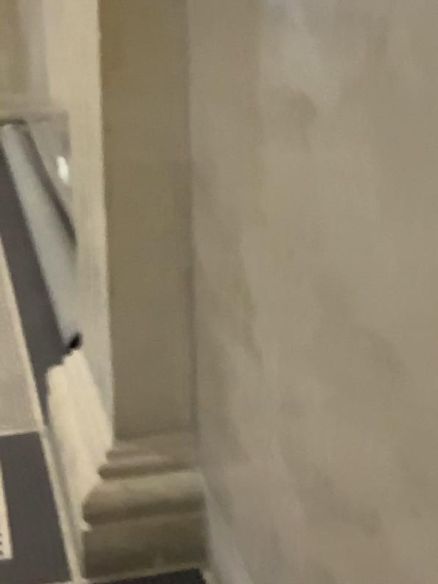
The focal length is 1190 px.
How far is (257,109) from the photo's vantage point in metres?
1.90

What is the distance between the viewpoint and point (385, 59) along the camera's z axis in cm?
138

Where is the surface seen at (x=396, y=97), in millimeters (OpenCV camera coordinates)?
(205, -223, 1365)

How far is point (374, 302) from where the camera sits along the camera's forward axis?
59.6 inches

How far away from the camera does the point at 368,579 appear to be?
1.65 m

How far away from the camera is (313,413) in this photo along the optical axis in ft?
5.91

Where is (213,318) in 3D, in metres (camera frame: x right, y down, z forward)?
(-0.01, 0.05, 2.35)

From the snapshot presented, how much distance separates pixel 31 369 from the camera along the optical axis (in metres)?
3.72

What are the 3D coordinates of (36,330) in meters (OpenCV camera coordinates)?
(-0.61, 0.13, 4.03)

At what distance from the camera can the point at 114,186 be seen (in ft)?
8.14

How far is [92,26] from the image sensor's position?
236 cm

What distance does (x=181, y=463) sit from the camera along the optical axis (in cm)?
274
